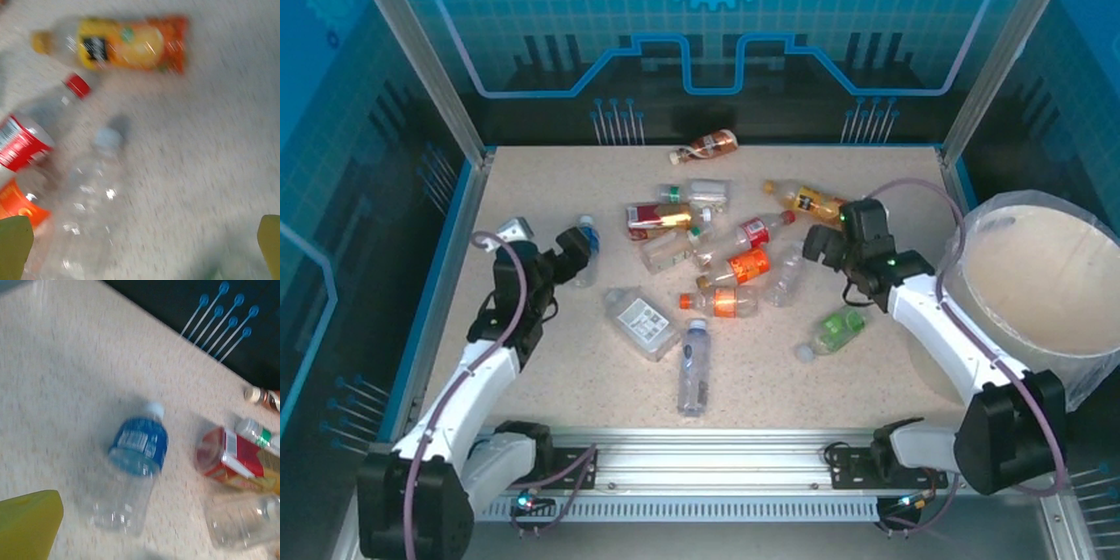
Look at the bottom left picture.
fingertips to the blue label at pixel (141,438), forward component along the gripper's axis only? The blue label at pixel (141,438) lies ahead of the gripper tips, along the gripper axis, by 140 millimetres.
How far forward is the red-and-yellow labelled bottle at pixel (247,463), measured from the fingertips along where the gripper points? The red-and-yellow labelled bottle at pixel (247,463) lies ahead of the gripper tips, along the gripper axis, by 177 millimetres.
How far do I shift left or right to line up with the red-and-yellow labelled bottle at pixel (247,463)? The sideways correction needed to align the end effector with the red-and-yellow labelled bottle at pixel (247,463) is 97 millimetres to the right.
